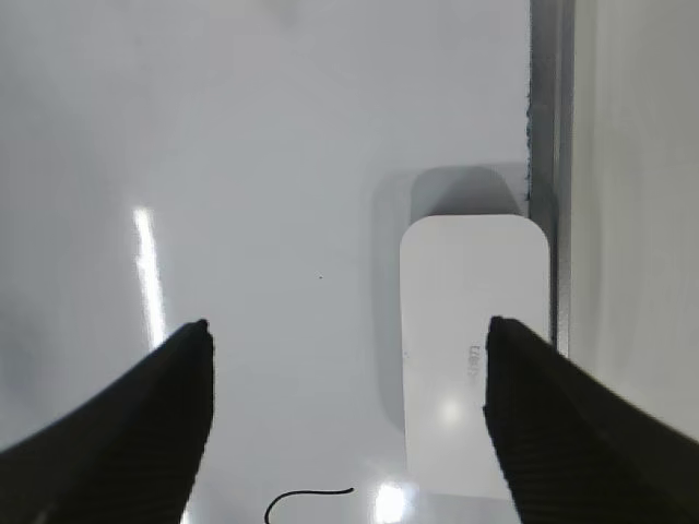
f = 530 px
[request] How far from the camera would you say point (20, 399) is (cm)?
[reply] 32.7 centimeters
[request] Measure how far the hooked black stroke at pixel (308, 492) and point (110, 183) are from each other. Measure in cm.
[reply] 20.0 centimeters
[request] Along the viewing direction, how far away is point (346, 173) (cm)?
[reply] 26.0 centimeters
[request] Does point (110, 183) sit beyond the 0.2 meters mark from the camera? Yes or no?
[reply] yes
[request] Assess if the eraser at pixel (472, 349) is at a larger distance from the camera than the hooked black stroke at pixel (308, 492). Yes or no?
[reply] no
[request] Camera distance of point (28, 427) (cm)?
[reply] 33.0 centimeters
